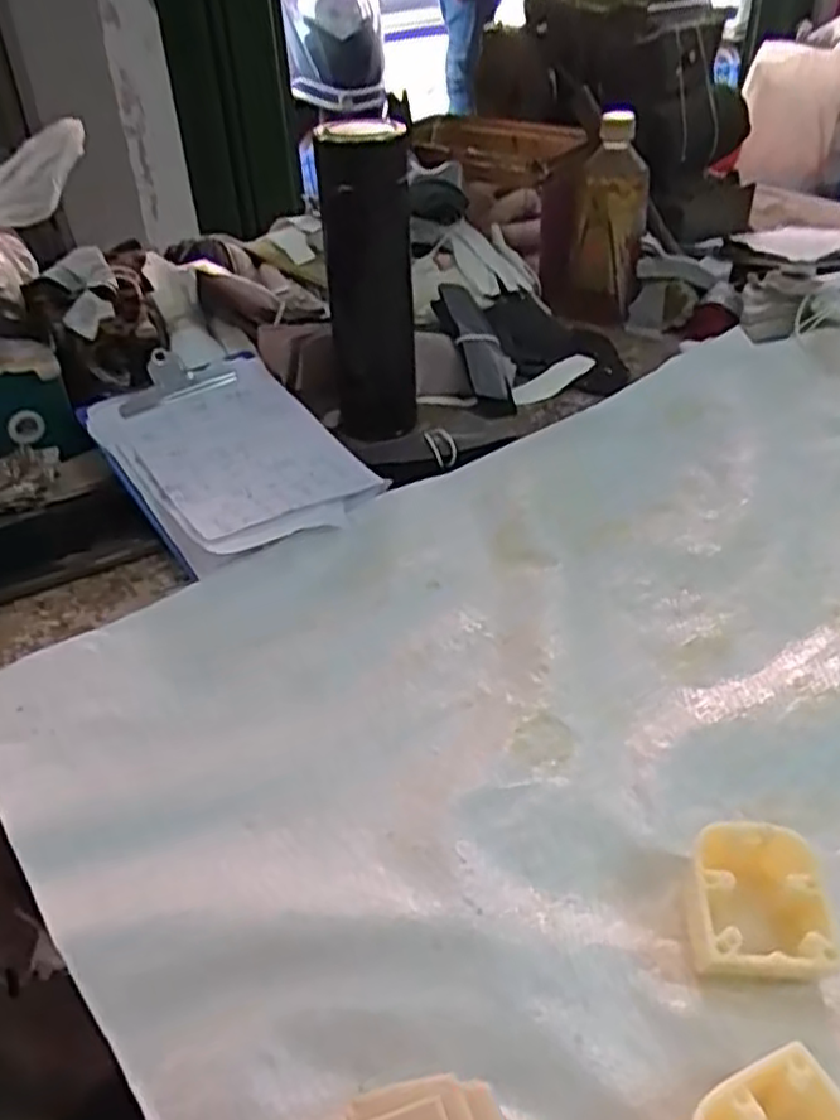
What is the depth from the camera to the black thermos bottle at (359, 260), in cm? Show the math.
Edge pixels: (359, 119), (371, 441)
Physical size across the line of sight ~ 25.3 cm
Size in the image = sqrt((371 - 359)**2 + (441 - 119)**2) = 322 px
Focal length ~ 850 px
Depth = focal length * physical size / size in the image = 850 * 25.3 / 322 = 66.8 cm
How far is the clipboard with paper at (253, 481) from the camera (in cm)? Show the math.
Edge pixels: (88, 409), (385, 487)
Physical size across the line of sight ~ 21.8 cm
Size in the image = sqrt((385 - 88)**2 + (487 - 409)**2) = 307 px
Depth = focal length * physical size / size in the image = 850 * 21.8 / 307 = 60.4 cm
